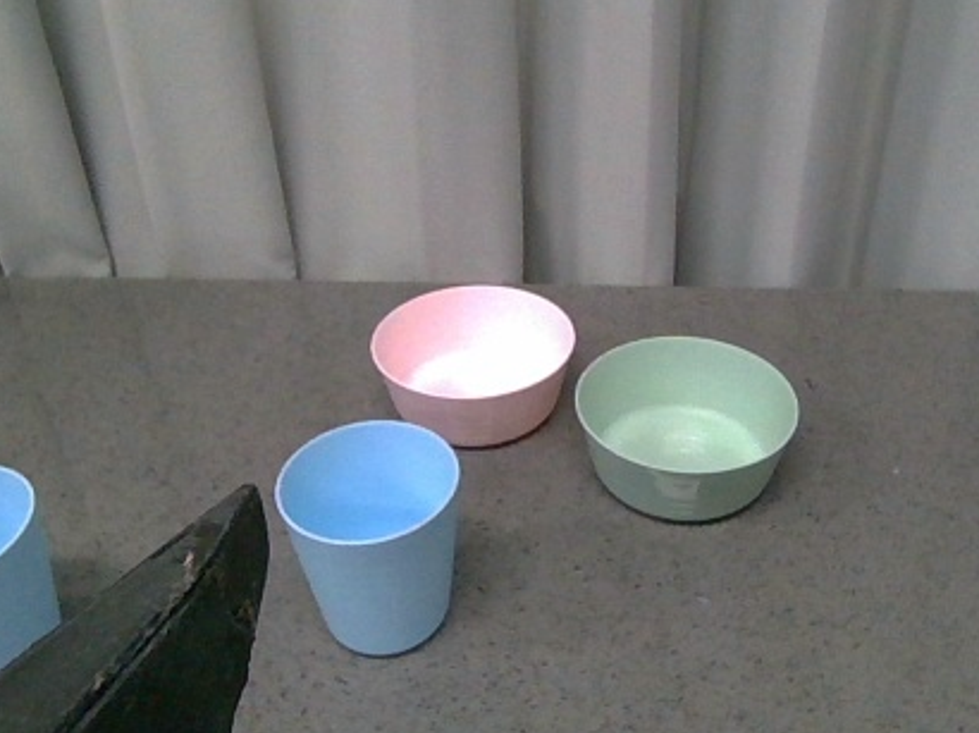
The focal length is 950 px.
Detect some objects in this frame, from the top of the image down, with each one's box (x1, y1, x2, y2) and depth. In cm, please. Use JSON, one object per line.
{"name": "pink bowl", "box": [370, 284, 575, 446], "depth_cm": 60.8}
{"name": "green bowl", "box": [575, 337, 800, 521], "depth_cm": 54.9}
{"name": "blue cup", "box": [275, 420, 458, 657], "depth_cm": 43.8}

